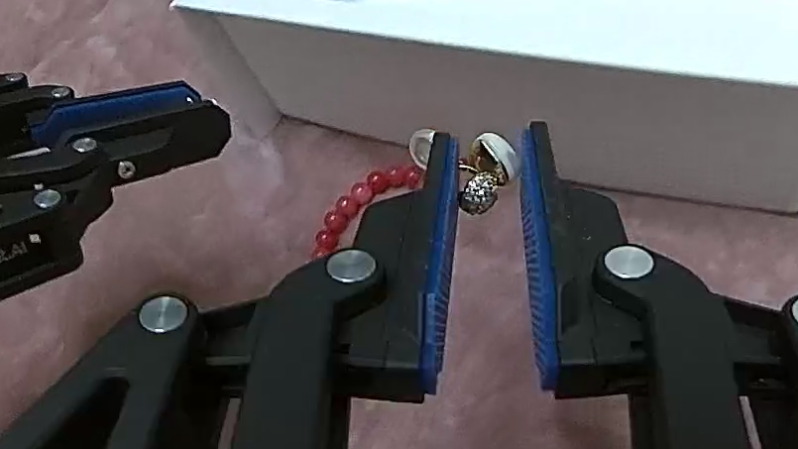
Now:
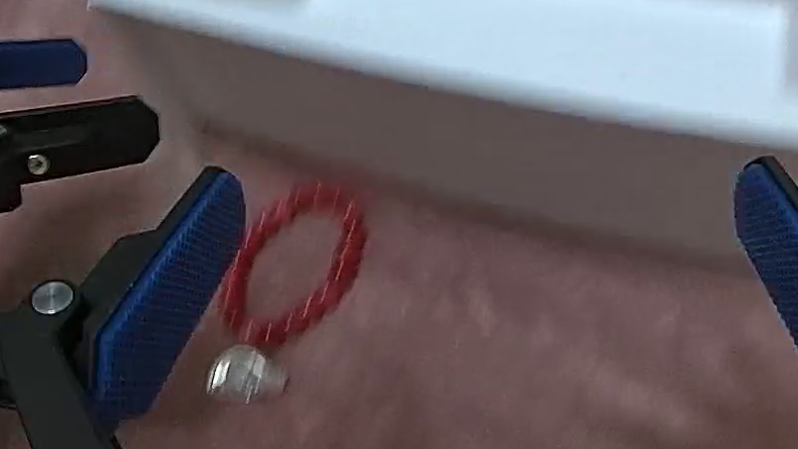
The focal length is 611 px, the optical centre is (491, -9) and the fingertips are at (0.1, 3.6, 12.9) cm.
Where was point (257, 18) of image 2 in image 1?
[329, 13]
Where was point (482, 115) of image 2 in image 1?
[543, 88]
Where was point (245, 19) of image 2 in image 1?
[318, 14]
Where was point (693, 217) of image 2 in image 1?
[732, 165]
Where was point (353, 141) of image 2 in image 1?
[426, 119]
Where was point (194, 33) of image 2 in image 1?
[274, 28]
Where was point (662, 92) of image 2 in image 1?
[696, 56]
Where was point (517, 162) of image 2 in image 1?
[575, 127]
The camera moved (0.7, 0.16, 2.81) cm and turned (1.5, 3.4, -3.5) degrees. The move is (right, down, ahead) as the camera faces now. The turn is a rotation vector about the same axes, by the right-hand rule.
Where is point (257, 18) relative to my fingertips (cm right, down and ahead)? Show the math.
Same point in image 1: (329, 13)
Lens distortion: too large to triangulate
Depth ≈ 19.2 cm
Right of the camera ≈ -7.8 cm
Down from the camera ≈ 0.9 cm
Offset = (right, down, depth) - fingertips = (-7.8, 0.9, 19.2) - (0.1, 3.6, 12.9) = (-7.9, -2.7, 6.3) cm
Between the fingers? no
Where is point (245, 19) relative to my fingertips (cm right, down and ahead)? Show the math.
Same point in image 1: (318, 14)
Lens distortion: too large to triangulate
Depth ≈ 19.2 cm
Right of the camera ≈ -8.2 cm
Down from the camera ≈ 0.9 cm
Offset = (right, down, depth) - fingertips = (-8.2, 0.9, 19.2) - (0.1, 3.6, 12.9) = (-8.3, -2.7, 6.3) cm
Between the fingers? no
